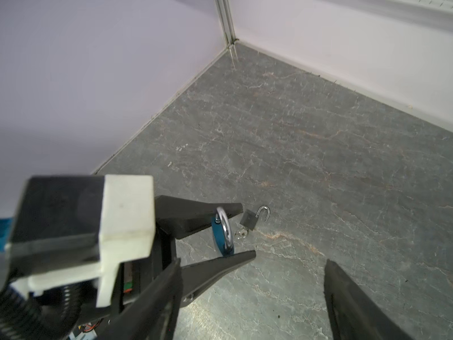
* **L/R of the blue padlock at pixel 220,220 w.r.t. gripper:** left
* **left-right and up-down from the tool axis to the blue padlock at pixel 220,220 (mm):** left 28; down 33
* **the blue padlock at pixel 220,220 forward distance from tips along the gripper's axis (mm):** 72
